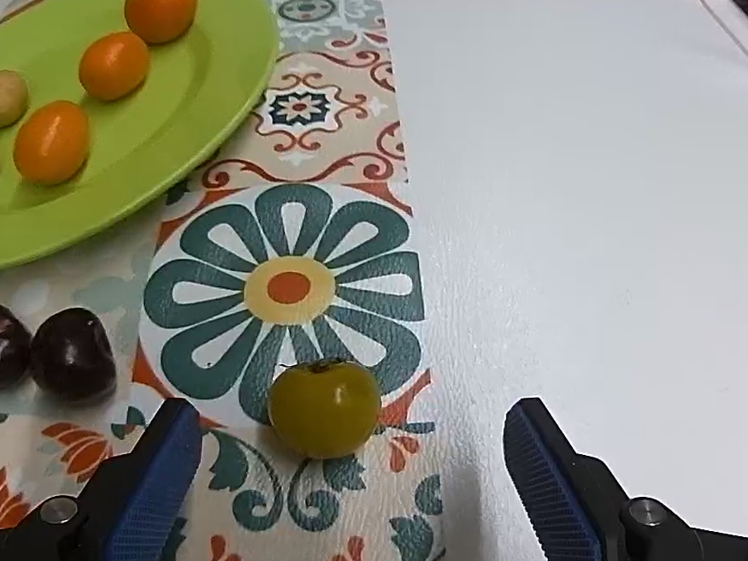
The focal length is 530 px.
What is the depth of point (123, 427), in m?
0.144
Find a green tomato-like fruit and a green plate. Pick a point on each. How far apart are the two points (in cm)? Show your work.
Green tomato-like fruit: pixel (324, 407), depth: about 12.6 cm
Green plate: pixel (205, 79), depth: about 21.7 cm
Difference across the image: about 13.0 cm
Depth difference = 21.7 - 12.6 = 9.1 cm
Total distance = sqrt(difference across the image^2 + depth difference^2) = sqrt(13.0^2 + 9.1^2) = 15.9 cm
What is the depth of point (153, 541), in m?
0.082
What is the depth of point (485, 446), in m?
0.141
